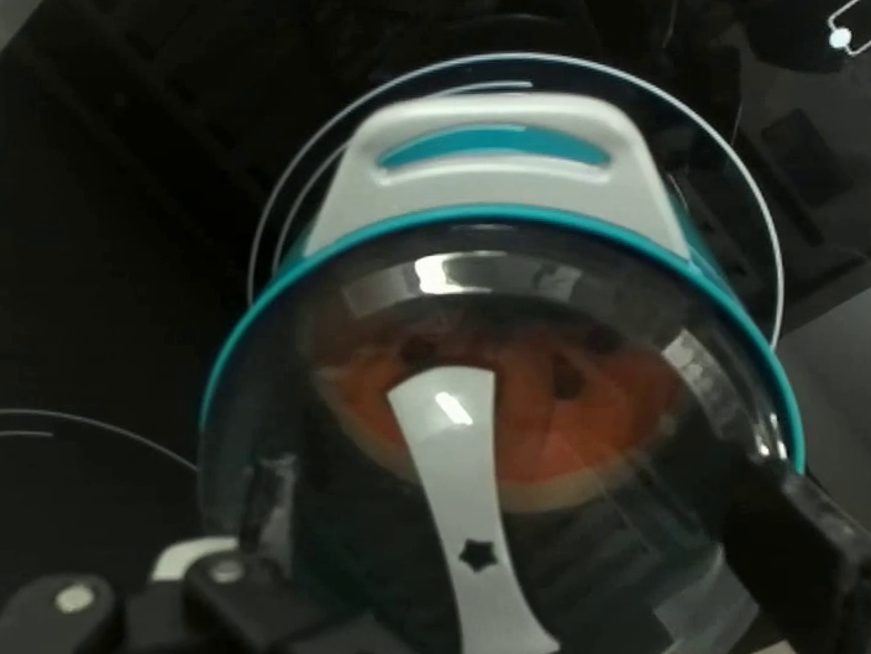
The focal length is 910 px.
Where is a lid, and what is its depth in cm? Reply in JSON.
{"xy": [491, 385], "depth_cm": 15.4}
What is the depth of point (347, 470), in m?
0.166
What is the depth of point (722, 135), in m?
0.213
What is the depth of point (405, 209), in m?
0.151
